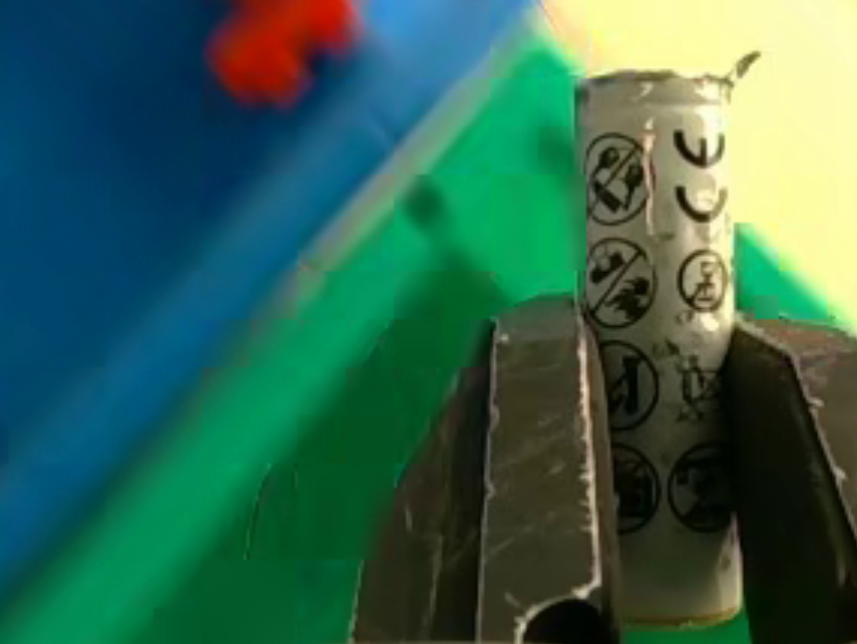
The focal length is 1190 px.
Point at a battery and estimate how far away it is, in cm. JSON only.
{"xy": [648, 242], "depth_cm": 10.1}
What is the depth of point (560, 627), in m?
0.06
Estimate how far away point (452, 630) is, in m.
0.06
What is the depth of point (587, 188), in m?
0.10
